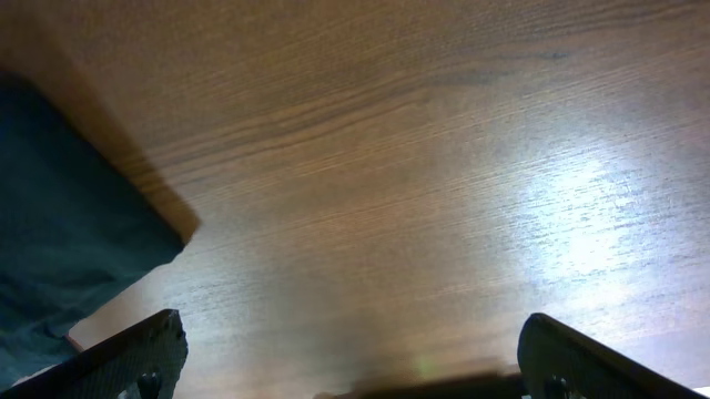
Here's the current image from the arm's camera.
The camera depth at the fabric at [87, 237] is 309 mm.
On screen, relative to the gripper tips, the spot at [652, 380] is lower.
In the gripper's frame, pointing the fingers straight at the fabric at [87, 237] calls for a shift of 231 mm to the left and 88 mm down.
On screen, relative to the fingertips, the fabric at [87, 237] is higher.
